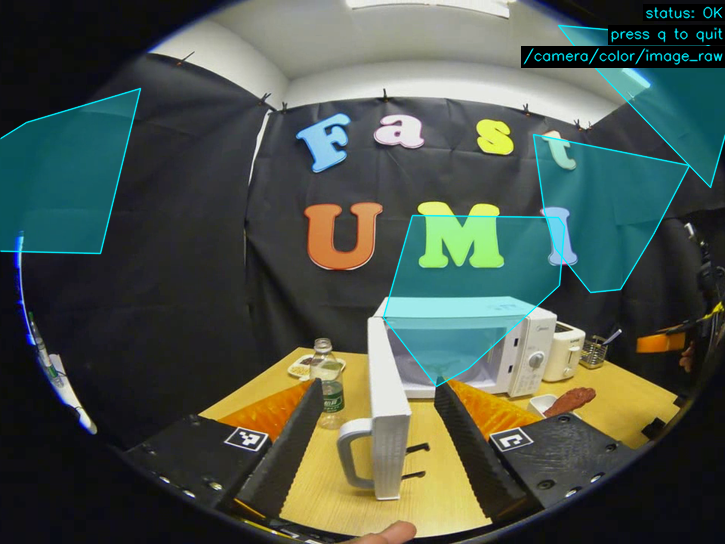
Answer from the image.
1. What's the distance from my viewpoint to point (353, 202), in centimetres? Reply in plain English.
The estimated depth of point (353, 202) from the camera is 89.9 centimeters.
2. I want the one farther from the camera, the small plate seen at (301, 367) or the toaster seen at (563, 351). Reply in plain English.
Of the small plate seen at (301, 367) and the toaster seen at (563, 351), the one with the larger depth is the small plate.
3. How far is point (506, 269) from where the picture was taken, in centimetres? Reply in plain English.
The camera sees point (506, 269) at a depth of 79.4 centimeters.
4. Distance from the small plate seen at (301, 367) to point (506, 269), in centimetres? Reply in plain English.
The direct distance between point (506, 269) and the small plate seen at (301, 367) works out to 80.0 centimeters.
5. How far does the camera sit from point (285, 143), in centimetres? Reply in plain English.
The camera's distance to point (285, 143) comes out to 92.3 centimeters.
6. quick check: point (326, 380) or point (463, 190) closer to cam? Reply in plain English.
In the depth comparison of point (326, 380) and point (463, 190), the closer one is point (326, 380).
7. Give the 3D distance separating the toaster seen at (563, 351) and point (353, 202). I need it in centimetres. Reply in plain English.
The segment joining the toaster seen at (563, 351) and point (353, 202) has a length of 89.3 centimeters.
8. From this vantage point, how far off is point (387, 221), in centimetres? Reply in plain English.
The range from the camera to point (387, 221) is 87.4 centimeters.
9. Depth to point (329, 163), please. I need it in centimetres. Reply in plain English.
Seen from the camera, point (329, 163) lies at a depth of 91.0 centimeters.
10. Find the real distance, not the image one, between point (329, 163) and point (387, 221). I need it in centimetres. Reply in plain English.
Straight-line distance, point (329, 163) to point (387, 221): 38.2 centimeters.
